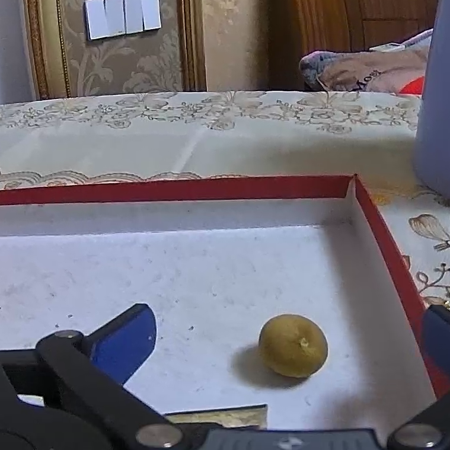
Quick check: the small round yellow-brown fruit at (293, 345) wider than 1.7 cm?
yes

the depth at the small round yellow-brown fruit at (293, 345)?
17.2 cm

